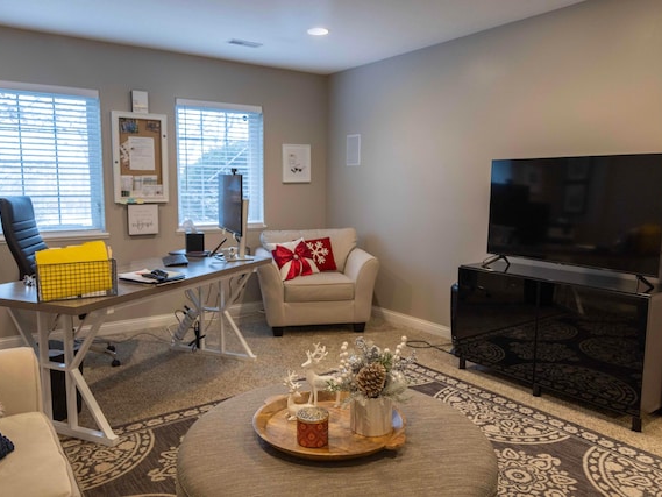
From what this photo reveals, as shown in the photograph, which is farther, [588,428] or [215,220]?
[215,220]

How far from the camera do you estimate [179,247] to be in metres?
4.64

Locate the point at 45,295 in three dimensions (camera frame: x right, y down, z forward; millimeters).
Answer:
(-1245, 203, 2318)

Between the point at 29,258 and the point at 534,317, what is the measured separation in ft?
10.1

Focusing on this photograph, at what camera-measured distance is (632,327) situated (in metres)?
2.72

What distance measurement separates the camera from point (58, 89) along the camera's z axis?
392 cm

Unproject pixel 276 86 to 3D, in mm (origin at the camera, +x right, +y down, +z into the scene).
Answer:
(-515, -1522, 5044)

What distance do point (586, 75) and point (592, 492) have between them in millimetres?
2369

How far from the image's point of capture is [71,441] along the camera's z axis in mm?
2579

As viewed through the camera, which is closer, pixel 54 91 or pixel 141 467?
pixel 141 467

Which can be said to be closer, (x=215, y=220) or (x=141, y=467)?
(x=141, y=467)

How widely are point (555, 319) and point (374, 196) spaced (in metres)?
2.23

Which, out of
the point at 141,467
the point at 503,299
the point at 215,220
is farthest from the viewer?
the point at 215,220

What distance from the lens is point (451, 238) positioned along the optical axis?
13.8ft

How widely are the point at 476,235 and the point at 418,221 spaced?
0.59 m

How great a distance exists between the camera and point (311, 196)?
17.7 feet

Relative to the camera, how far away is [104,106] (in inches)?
163

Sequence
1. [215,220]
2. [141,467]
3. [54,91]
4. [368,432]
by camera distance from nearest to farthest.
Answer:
[368,432]
[141,467]
[54,91]
[215,220]

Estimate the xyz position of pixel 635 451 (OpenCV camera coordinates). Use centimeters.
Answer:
(143, 95, 255)

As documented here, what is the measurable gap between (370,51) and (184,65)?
1.56m

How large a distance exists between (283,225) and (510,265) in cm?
238

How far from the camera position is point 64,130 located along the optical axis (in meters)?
4.03

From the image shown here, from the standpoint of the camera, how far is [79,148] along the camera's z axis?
4.11 meters
